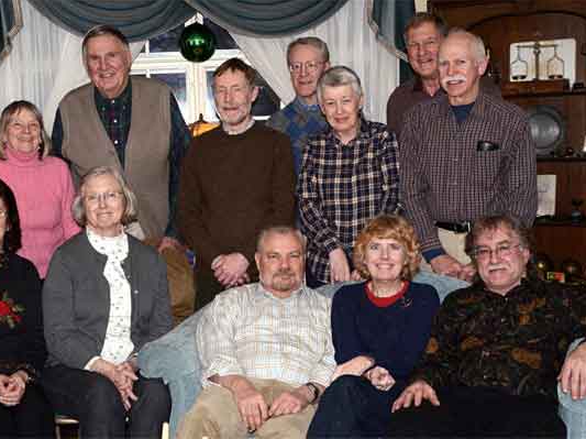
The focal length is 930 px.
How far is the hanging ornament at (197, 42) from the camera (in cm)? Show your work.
Edge pixels: (197, 22), (197, 62)
Physical size: about 23.7 cm
Size in the image = 62 - 22 = 40 px
Distance from the camera = focal length * physical size / size in the image = 930 * 23.7 / 40 = 551.0 cm
